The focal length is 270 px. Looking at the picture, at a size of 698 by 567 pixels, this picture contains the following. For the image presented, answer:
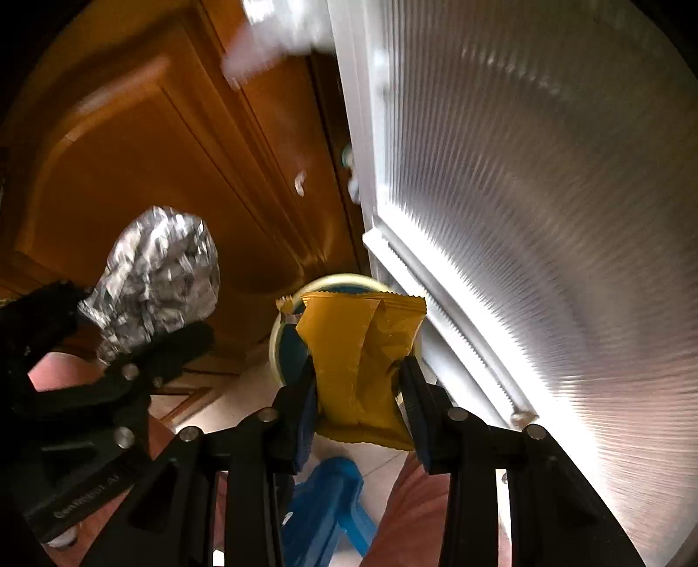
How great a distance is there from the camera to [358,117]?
15.6cm

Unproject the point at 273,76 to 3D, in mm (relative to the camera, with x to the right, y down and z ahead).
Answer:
(-64, -161, 146)

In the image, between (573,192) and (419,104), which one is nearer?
(573,192)

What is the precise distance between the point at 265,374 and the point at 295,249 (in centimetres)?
44.7

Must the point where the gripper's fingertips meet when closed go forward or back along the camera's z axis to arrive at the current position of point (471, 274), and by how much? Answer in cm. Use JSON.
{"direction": "forward", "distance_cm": 6.4}

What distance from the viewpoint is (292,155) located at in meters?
0.230

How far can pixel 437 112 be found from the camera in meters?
0.114

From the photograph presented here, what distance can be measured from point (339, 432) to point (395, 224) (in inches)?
7.70

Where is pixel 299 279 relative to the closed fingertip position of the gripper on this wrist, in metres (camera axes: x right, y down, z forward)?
(-0.106, -0.059, 0.339)

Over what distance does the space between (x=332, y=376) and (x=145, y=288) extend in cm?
7.9

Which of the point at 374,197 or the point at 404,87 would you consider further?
the point at 374,197

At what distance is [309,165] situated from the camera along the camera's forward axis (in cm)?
25.5

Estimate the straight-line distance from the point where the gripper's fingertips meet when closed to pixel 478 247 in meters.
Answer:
0.110

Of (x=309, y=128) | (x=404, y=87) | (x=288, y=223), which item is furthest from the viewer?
(x=288, y=223)

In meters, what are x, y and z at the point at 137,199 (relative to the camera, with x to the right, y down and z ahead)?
(-0.177, -0.074, 0.151)

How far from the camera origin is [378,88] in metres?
0.123

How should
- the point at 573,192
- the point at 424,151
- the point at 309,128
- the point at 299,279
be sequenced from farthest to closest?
the point at 299,279 > the point at 309,128 > the point at 424,151 > the point at 573,192

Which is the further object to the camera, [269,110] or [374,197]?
[374,197]

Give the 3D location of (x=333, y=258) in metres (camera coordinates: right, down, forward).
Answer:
(-0.045, -0.060, 0.476)

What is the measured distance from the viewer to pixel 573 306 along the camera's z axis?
0.369 feet

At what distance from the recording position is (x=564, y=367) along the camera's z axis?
0.467ft

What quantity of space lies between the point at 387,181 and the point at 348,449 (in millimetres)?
589

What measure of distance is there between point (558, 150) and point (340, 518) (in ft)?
1.783

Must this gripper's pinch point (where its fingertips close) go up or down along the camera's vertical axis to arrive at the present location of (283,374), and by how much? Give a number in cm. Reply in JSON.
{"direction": "down", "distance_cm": 10.0}

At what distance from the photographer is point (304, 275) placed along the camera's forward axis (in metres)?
0.467

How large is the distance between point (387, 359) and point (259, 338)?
550 millimetres

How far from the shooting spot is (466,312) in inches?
8.62
